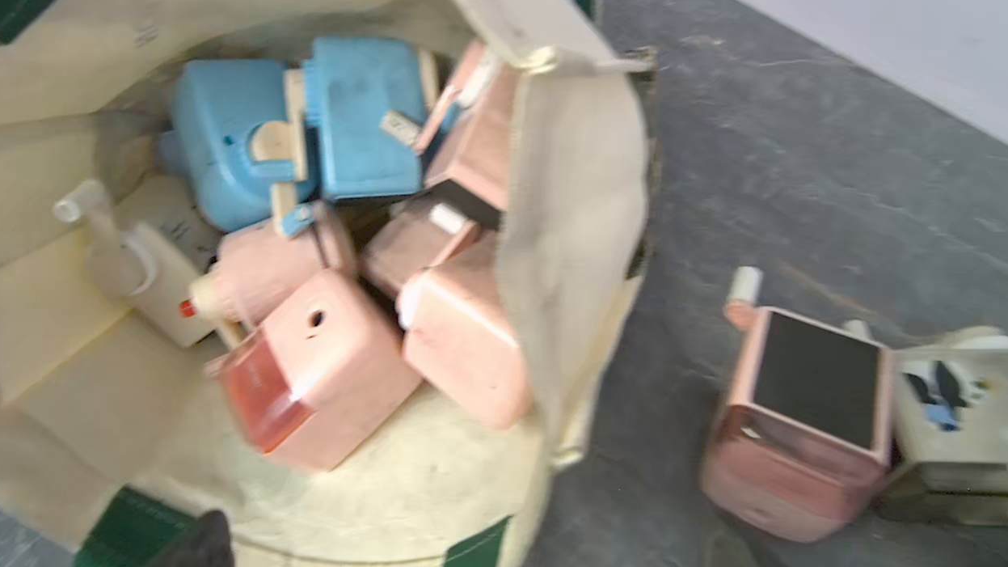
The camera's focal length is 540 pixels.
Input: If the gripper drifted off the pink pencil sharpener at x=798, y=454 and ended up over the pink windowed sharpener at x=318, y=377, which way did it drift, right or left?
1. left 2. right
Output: 1
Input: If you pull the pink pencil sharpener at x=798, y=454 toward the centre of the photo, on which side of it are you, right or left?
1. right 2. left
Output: 2
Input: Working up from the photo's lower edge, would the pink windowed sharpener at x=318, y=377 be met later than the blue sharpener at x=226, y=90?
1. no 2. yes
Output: 1
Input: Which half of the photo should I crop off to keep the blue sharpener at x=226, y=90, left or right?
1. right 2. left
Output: 1
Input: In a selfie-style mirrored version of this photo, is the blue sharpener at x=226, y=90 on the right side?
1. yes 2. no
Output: 1
